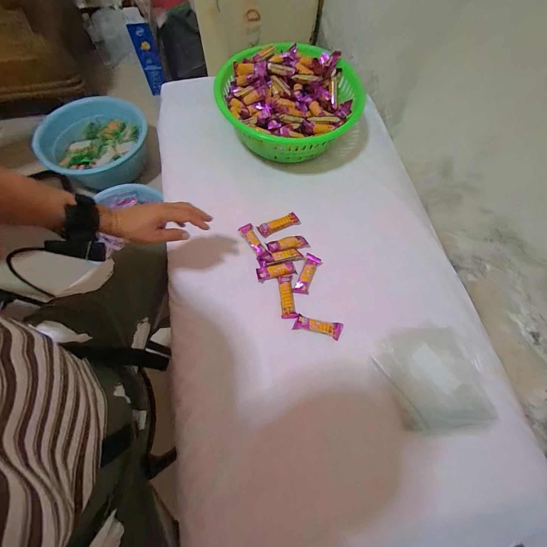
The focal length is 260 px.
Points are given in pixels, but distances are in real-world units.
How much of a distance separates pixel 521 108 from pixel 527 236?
215 millimetres

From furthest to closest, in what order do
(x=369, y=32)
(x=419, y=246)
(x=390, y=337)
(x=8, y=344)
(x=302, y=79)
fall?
1. (x=369, y=32)
2. (x=302, y=79)
3. (x=419, y=246)
4. (x=390, y=337)
5. (x=8, y=344)

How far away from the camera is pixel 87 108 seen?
3.756 ft

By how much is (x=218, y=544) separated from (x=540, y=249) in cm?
66.4

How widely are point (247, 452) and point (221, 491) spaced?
62mm

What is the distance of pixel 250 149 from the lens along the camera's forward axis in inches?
25.33

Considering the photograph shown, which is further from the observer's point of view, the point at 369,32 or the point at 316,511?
the point at 369,32

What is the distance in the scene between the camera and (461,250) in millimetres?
571

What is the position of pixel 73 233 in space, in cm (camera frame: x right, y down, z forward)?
(-28.0, -5.6, 37.0)

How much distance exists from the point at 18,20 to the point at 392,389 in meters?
2.232

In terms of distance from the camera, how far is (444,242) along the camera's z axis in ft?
1.998

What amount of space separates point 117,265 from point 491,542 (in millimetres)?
789

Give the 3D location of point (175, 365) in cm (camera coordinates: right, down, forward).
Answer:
(-18.0, 16.9, 48.5)

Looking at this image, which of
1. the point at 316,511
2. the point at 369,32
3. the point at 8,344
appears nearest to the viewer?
the point at 8,344

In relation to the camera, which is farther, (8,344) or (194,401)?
(194,401)

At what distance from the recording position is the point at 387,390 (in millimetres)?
461

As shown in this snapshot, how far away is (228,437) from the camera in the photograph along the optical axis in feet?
1.462

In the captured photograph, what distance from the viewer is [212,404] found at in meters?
0.462

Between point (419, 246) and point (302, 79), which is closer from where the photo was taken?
point (419, 246)

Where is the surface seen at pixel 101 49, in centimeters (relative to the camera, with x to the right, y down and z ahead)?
(-95.0, -123.9, 146.6)

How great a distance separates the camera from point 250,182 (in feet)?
2.222

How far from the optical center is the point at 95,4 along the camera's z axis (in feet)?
5.214

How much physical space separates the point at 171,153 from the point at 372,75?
0.624 meters
